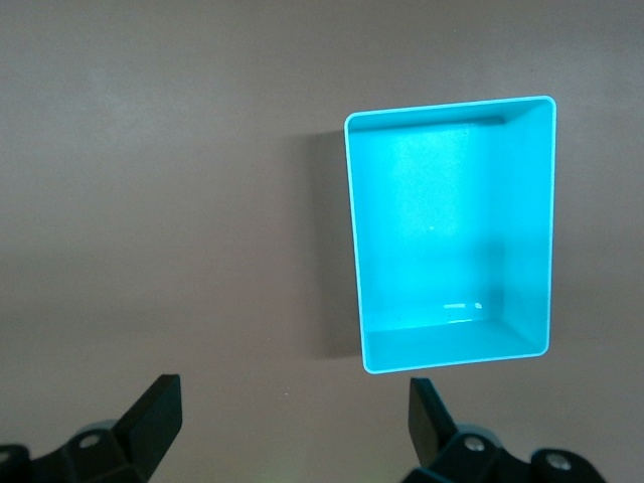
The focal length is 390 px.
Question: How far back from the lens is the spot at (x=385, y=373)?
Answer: Roughly 60.9 cm from the viewpoint.

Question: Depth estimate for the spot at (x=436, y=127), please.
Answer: The depth is 53.4 cm.

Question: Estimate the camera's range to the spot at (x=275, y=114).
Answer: It's about 52.5 cm away.

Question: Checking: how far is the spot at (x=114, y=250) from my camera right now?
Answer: Looks like 55.4 cm.

